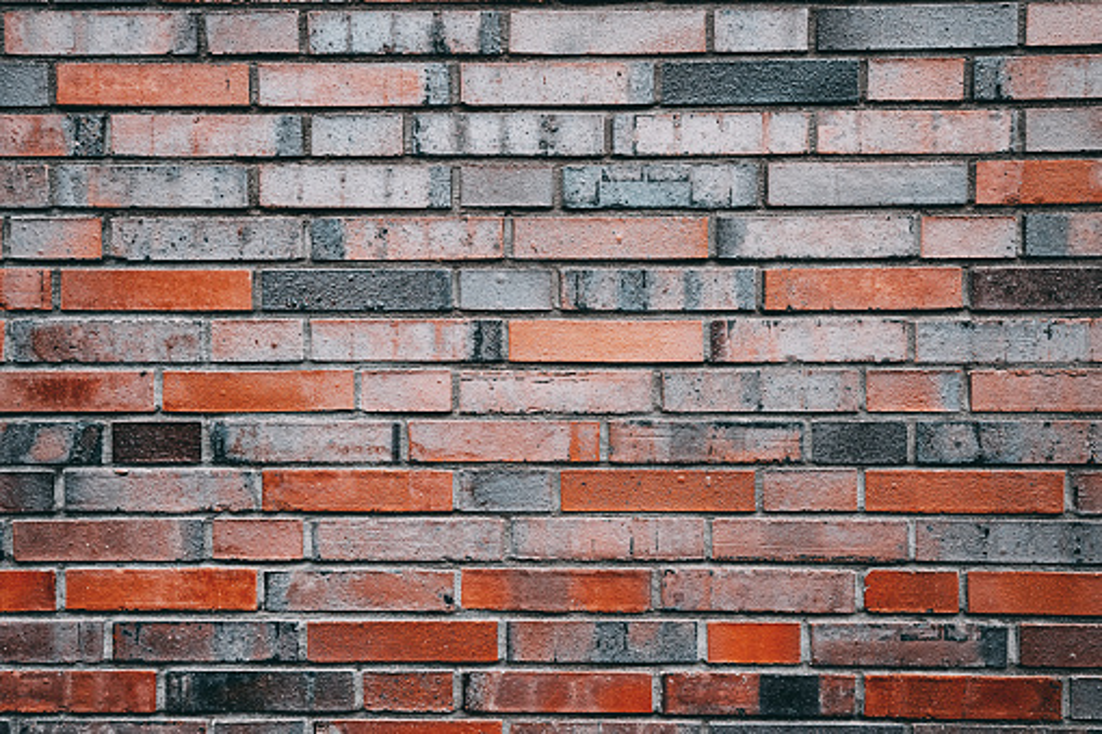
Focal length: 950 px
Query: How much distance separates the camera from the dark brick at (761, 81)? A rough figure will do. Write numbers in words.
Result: One hundred seventeen centimetres.
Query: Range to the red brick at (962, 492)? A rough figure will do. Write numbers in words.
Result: One hundred seventeen centimetres.
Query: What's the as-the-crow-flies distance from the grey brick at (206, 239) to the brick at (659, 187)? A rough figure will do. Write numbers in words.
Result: Fifty-six centimetres.
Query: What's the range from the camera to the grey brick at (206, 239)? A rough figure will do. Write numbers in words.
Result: One hundred eighteen centimetres.
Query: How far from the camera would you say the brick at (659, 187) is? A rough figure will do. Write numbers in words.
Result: One hundred eighteen centimetres.
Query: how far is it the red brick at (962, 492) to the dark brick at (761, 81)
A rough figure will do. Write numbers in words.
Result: Fifty-six centimetres.
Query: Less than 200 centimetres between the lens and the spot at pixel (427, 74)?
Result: Yep.
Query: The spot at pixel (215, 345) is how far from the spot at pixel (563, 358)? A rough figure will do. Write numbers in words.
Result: Forty-three centimetres.
